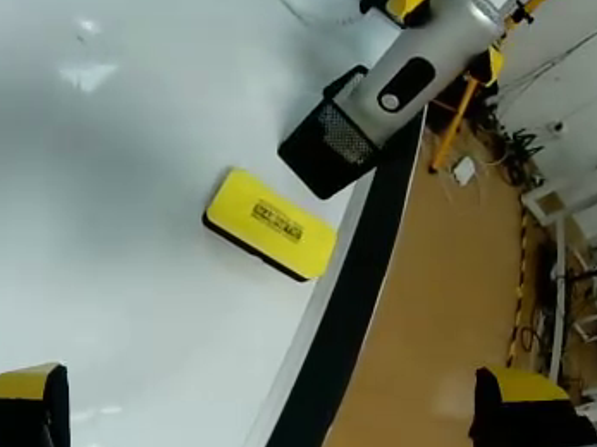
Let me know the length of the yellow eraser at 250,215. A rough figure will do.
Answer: 108 millimeters
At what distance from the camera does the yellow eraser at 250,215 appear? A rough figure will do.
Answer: 291 millimeters
